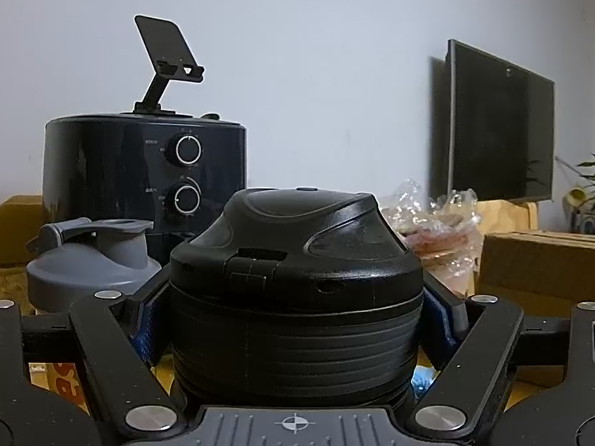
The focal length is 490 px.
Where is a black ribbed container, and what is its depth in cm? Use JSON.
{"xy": [296, 300], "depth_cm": 9.5}
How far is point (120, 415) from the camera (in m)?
0.06
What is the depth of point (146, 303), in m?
0.10
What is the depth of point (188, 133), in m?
0.55
